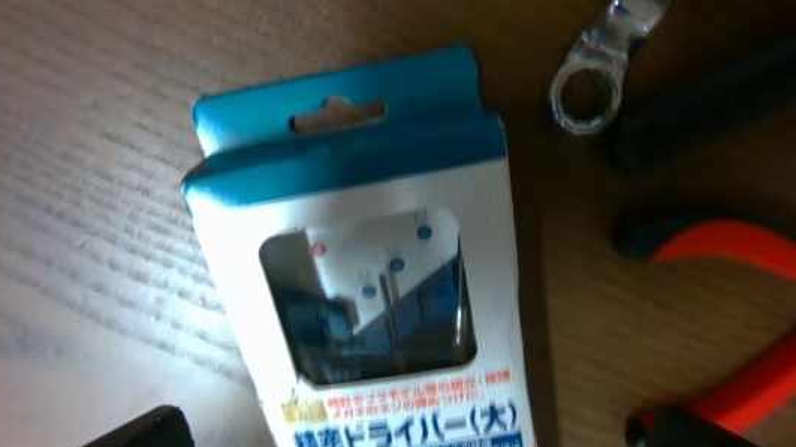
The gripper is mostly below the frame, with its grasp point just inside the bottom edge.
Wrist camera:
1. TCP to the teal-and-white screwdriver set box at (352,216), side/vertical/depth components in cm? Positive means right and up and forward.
-1.4, 3.4, 3.7
